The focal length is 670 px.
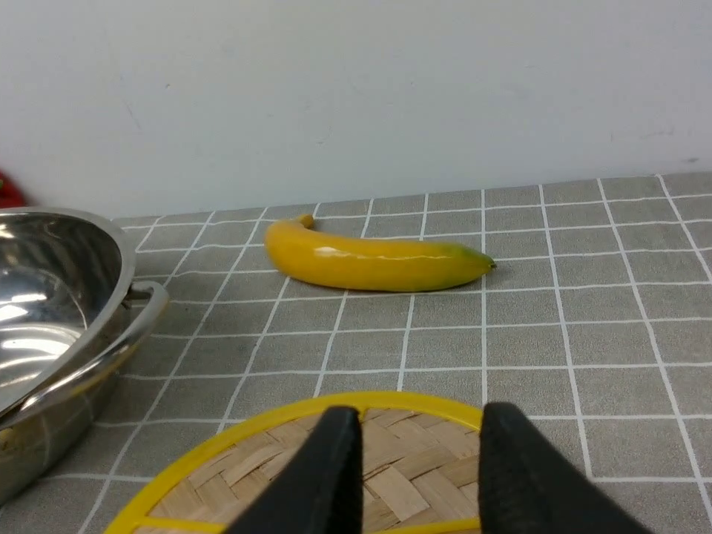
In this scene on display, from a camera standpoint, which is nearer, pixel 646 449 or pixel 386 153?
pixel 646 449

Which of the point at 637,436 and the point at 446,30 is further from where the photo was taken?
the point at 446,30

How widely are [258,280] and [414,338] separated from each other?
0.466ft

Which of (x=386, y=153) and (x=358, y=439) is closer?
(x=358, y=439)

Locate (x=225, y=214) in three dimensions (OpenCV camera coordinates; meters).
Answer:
(-0.113, -0.045, 0.593)

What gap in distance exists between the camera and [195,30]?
0.522 meters

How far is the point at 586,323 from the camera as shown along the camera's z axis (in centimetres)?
38.3

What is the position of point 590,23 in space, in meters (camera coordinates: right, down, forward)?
(0.168, -0.175, 0.479)

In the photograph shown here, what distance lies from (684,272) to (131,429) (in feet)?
1.109

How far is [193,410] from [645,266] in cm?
28.9

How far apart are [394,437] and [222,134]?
0.352 m

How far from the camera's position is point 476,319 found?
0.404 m

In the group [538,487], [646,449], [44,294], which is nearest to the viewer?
[538,487]

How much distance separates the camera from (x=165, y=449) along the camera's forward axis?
0.354m

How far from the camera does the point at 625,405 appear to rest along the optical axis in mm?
324

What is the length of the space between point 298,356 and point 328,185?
216 millimetres

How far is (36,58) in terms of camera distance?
553 mm

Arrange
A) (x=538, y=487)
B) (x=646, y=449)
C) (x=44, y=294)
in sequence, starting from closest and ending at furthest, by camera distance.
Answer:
(x=538, y=487) → (x=646, y=449) → (x=44, y=294)

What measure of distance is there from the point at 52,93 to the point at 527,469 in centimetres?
57.6

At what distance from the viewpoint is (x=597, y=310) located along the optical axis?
0.392 m

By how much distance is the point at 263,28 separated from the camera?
51.4 cm

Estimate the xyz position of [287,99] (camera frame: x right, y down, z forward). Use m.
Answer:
(-0.054, -0.134, 0.542)

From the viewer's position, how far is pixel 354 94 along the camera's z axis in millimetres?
532
